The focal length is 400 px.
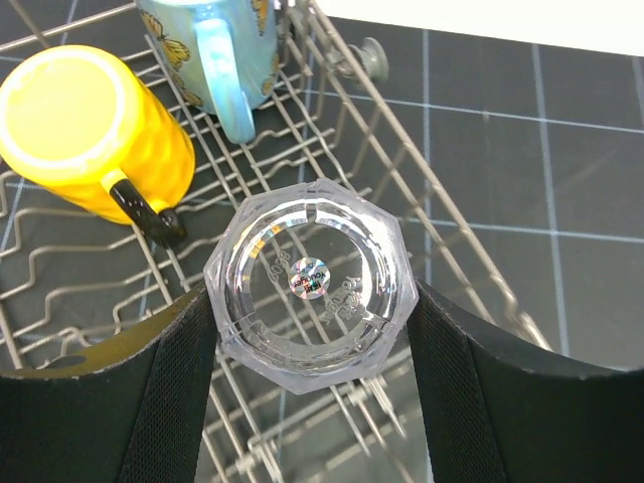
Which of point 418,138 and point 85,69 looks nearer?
point 85,69

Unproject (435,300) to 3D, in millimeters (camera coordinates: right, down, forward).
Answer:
(35, 17, 122)

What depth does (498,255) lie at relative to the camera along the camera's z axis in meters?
0.316

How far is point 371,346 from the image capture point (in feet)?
0.395

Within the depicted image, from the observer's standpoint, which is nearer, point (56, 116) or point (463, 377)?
point (463, 377)

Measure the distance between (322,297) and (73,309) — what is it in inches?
8.76

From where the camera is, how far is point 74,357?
8.2 centimetres

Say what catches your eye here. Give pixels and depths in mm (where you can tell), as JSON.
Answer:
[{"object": "light blue mug", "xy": [216, 50], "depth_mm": 221}, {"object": "clear tumbler", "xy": [310, 285]}, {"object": "yellow mug", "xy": [91, 131], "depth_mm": 208}]

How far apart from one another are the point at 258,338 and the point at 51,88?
19.3 centimetres

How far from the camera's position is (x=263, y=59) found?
0.274 m

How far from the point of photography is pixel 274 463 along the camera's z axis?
0.247 metres

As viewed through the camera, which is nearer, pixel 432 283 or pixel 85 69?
pixel 85 69

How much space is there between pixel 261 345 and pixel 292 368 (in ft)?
0.039

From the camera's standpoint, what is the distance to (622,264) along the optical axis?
12.82 inches

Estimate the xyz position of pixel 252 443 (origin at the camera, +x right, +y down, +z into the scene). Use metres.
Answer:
(-0.045, 0.127, 0.250)

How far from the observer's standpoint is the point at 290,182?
0.310m

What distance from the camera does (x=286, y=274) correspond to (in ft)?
0.423

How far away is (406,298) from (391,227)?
0.022 metres
